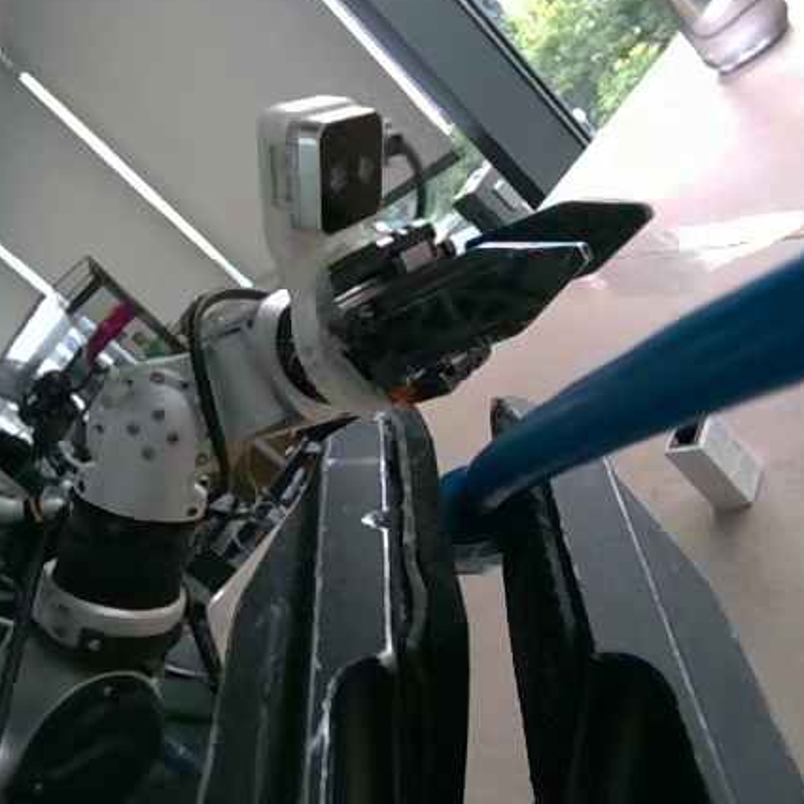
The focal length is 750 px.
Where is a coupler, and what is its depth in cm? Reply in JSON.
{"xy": [717, 458], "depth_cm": 27.1}
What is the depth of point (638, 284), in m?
0.440
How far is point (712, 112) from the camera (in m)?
0.547
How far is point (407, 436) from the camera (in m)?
0.085
